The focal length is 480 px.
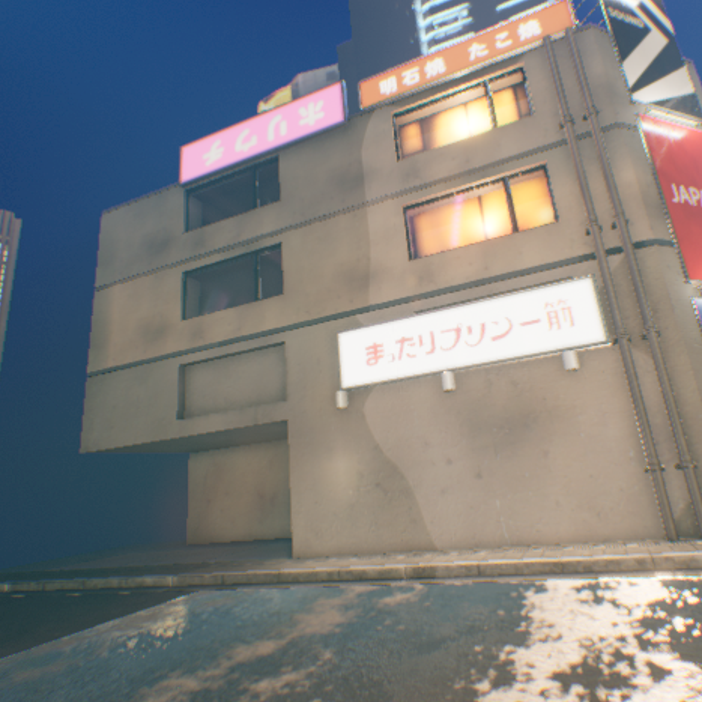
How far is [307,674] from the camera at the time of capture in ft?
16.7

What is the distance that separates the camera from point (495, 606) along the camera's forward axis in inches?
256

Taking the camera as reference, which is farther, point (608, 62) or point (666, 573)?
point (608, 62)

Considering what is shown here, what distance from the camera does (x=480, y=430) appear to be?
10.5 meters

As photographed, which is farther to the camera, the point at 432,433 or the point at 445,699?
the point at 432,433

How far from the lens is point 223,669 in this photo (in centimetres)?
557

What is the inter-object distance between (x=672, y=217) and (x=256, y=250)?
10929 millimetres

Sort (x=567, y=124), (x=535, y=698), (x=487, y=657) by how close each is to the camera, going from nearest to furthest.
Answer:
(x=535, y=698) → (x=487, y=657) → (x=567, y=124)

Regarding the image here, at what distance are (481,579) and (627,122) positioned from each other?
34.0ft

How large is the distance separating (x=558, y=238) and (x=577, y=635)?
26.5 ft

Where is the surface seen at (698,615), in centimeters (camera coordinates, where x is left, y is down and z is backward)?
(-382, 290, -512)

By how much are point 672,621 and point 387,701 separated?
326 cm

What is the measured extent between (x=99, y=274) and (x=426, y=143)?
12.1 metres

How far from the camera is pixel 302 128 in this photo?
563 inches

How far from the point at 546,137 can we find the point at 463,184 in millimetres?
2235

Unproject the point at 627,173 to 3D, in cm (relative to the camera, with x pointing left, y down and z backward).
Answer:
(-617, -397, -998)

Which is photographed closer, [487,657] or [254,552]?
[487,657]

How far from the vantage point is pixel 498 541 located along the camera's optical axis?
989 centimetres

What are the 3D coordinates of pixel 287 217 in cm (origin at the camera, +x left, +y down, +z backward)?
(182, -398, -1419)

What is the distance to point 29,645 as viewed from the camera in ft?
25.5

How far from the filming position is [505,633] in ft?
17.8

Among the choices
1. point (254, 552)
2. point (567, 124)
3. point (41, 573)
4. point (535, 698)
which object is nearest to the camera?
point (535, 698)

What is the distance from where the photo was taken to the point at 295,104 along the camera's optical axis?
48.1ft
